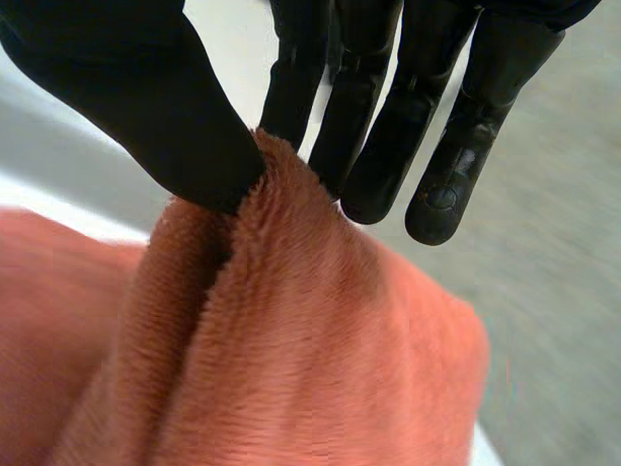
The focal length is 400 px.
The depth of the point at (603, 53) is 25.2in.
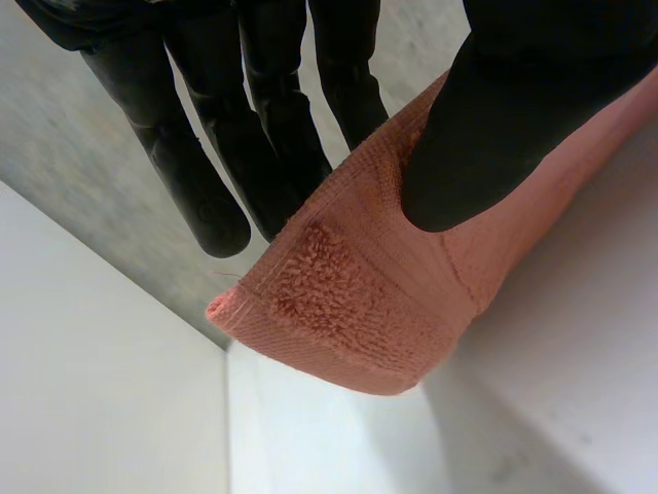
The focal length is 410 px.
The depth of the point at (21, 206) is 24.5in.
